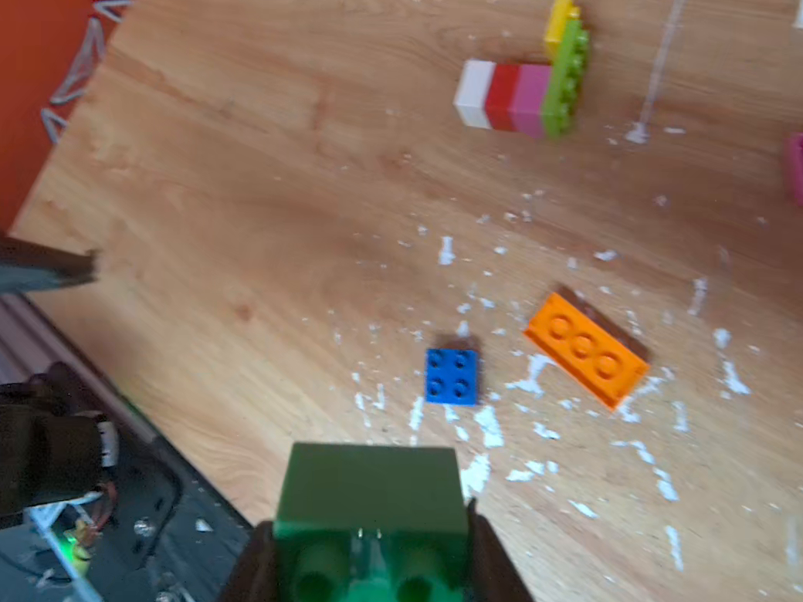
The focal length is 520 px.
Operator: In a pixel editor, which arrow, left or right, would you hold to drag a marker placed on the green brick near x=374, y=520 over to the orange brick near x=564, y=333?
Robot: right
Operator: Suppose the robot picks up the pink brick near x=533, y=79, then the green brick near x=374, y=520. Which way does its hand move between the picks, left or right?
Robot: left
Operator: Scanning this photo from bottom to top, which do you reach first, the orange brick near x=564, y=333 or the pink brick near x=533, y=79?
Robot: the orange brick
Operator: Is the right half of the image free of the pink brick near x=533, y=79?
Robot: no
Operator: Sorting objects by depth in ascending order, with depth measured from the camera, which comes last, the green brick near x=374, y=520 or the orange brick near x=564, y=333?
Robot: the orange brick
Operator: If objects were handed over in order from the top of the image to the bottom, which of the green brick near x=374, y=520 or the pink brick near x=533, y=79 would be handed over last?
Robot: the green brick
